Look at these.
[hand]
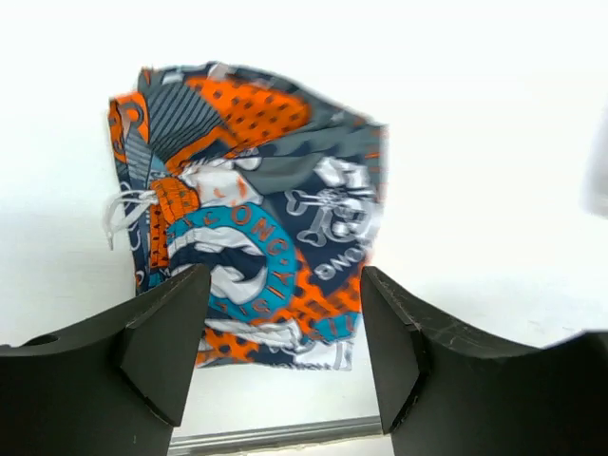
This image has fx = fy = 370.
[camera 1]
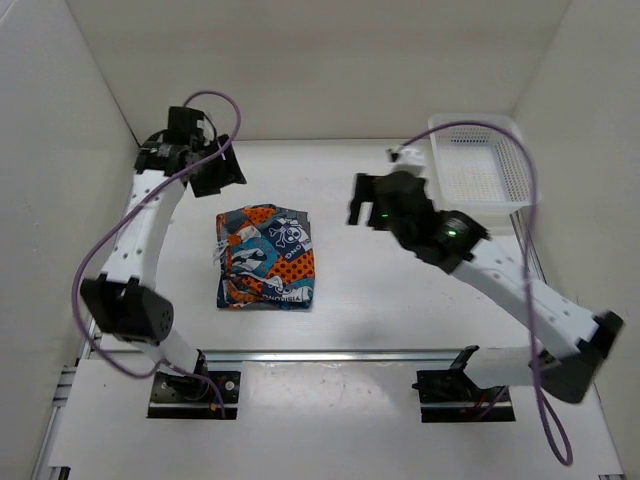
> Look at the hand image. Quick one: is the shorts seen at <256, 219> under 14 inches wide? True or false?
True.
